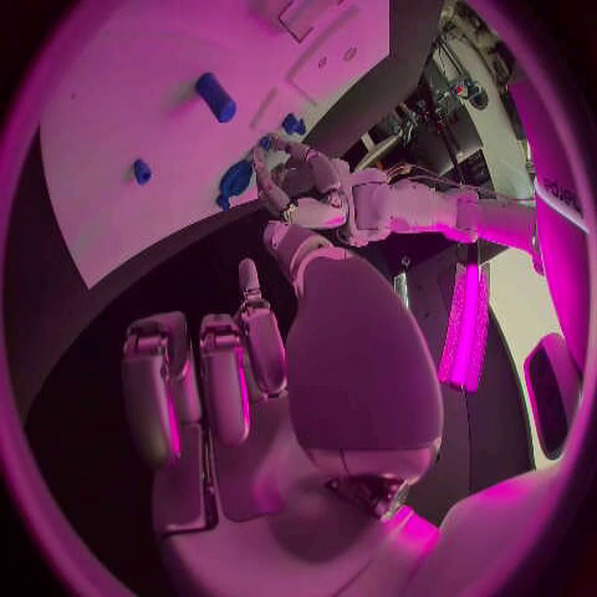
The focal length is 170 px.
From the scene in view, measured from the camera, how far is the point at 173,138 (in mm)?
104

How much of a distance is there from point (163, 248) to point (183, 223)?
0.169 ft

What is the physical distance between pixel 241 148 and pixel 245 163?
0.106 feet

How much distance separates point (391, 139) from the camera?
117.9cm

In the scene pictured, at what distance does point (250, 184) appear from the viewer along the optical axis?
1.025 ft

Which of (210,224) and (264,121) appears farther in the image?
(210,224)

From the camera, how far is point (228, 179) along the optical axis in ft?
0.727

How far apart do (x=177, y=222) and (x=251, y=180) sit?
16.0 cm

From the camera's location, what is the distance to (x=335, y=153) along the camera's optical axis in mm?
541

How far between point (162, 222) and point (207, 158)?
0.306ft

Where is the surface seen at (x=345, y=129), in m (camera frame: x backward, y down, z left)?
(-0.390, -0.396, -0.150)

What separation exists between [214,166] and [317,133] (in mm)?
261

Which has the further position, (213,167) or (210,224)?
(210,224)

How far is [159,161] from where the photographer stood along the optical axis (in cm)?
10.9

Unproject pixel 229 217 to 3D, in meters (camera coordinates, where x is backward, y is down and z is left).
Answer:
(-0.370, -0.155, 0.156)

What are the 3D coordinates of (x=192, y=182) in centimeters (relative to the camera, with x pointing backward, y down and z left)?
(-17.4, -11.9, 13.2)

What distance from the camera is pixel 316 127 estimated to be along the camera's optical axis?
0.933ft

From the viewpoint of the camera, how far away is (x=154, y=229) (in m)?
0.176

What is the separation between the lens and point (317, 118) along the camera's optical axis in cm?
25.0

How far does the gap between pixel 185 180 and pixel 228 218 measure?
213mm
